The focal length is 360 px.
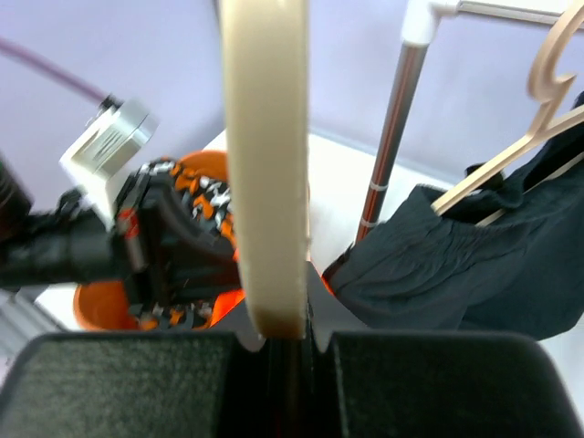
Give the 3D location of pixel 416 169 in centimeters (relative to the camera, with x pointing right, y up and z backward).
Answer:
(29.2, 13.0, -86.3)

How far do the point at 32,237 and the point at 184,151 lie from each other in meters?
0.76

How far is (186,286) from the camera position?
29.3cm

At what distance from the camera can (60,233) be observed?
0.819 feet

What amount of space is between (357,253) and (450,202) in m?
0.09

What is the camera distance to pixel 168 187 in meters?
0.27

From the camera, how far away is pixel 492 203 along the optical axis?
327 mm

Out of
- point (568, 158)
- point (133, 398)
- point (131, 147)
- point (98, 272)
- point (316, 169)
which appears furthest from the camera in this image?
point (316, 169)

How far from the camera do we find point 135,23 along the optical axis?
698mm

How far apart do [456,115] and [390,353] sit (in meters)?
0.79

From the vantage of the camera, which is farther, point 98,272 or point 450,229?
point 450,229

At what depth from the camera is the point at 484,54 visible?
0.61m

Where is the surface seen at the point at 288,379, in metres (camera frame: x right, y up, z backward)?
(-0.001, -0.031, -0.071)

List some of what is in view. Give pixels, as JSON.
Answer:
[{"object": "wooden hanger", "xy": [496, 167]}]

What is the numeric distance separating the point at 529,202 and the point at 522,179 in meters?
0.02

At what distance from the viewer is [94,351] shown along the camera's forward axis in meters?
0.03

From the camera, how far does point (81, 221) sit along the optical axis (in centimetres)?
25.2

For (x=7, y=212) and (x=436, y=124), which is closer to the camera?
(x=7, y=212)
